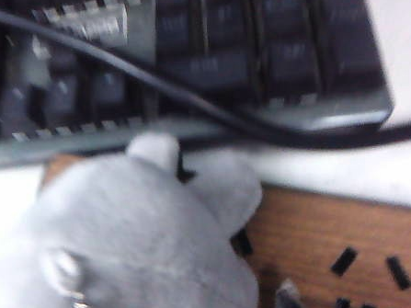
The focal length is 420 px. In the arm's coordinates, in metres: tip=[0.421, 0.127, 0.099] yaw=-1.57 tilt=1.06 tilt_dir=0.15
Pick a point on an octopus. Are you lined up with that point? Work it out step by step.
Octopus: at (136, 283)
Where the gripper would land, going straight down: (110, 296)
Gap right in the image ~ 0.011 m
Gap up in the image ~ 0.000 m
Image right, in the arm's axes = (cos(yaw), sin(yaw)) = (cos(-1.57), sin(-1.57)) = (0.001, -1.000)
Image up, in the arm's axes = (-sin(yaw), cos(yaw)) = (1.000, 0.001)
Move = gap right * image right + gap up * image up = 0.011 * (0.001, -1.000) + 0.000 * (1.000, 0.001) = (0.000, -0.011) m
New position = tip + move = (0.421, 0.127) + (0.000, -0.011) = (0.421, 0.116) m
Length of the move = sqrt(0.000**2 + (-0.011)**2) = 0.011 m
Lined up (within 0.02 m)? 0.011 < 0.02, so yes
